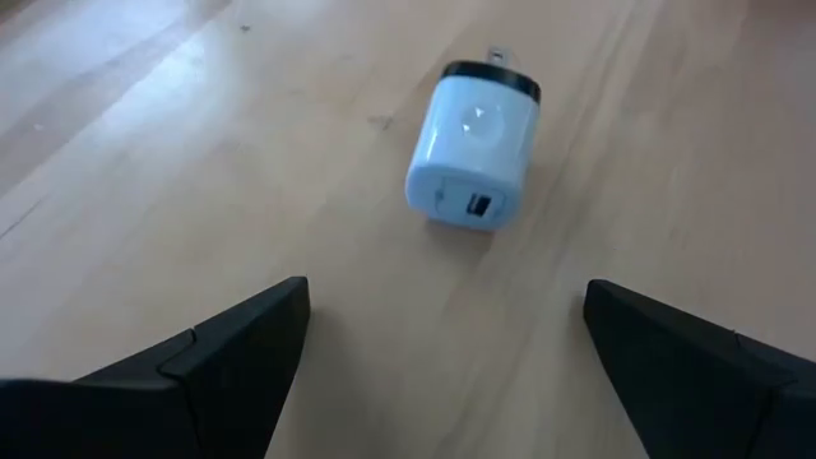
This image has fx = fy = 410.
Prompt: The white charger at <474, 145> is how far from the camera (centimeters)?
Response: Roughly 10.5 centimeters.

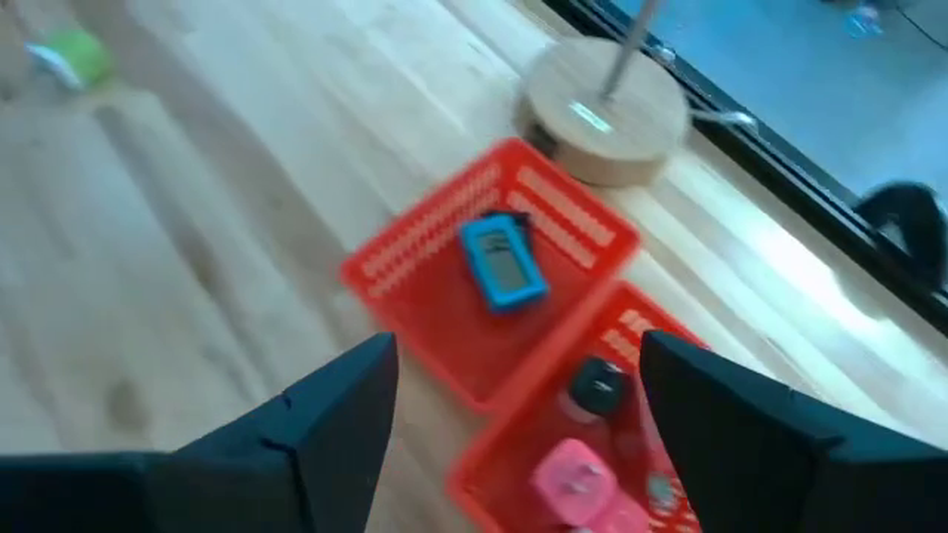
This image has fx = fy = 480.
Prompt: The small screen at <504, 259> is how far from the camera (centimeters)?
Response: Roughly 29.7 centimeters.

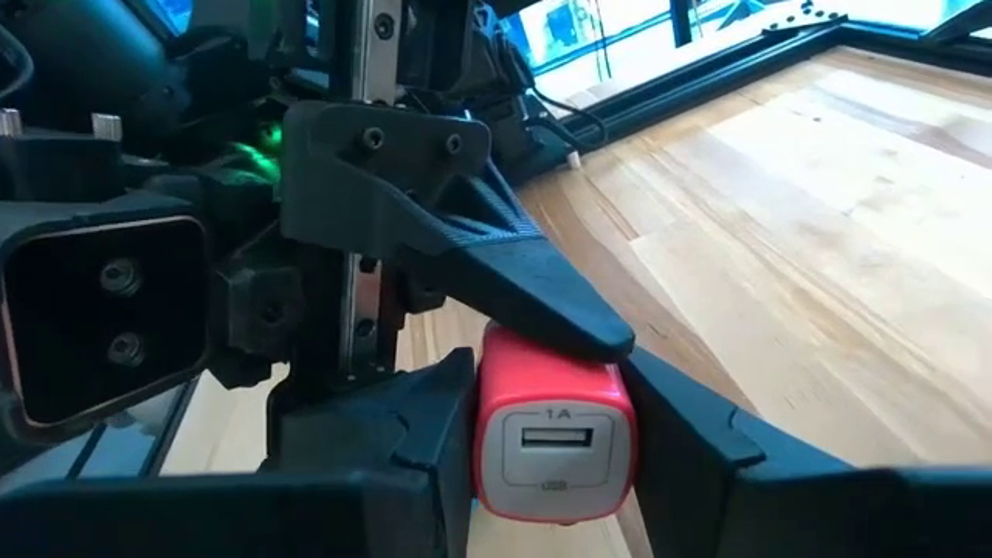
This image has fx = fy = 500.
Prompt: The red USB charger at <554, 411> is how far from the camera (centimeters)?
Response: Roughly 8.1 centimeters.

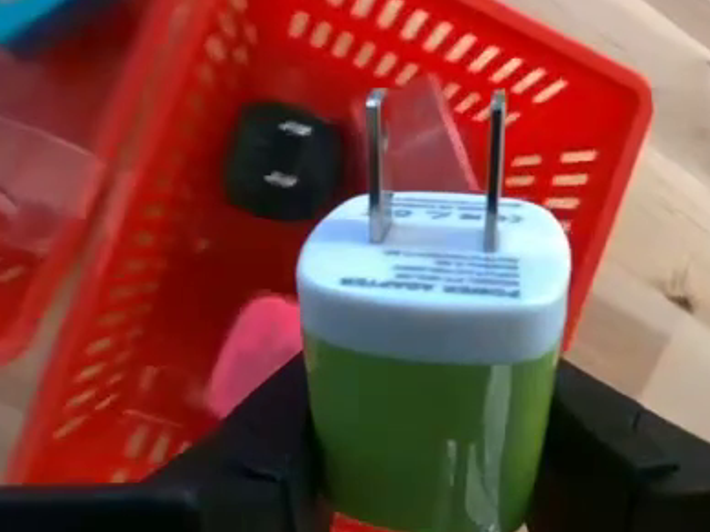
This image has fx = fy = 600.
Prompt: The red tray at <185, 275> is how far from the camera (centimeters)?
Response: Roughly 18.1 centimeters.

